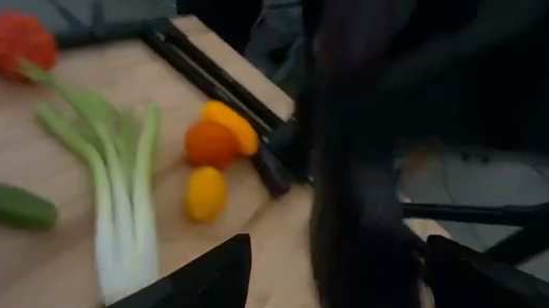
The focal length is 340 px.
<question>how far in front of the tool tip is the cucumber at (4, 204), along the approach
A rough figure will do.</question>
<answer>0.21 m.</answer>
<question>To center the gripper on the cucumber at (4, 204), go left or right?</question>
<answer>Left.</answer>
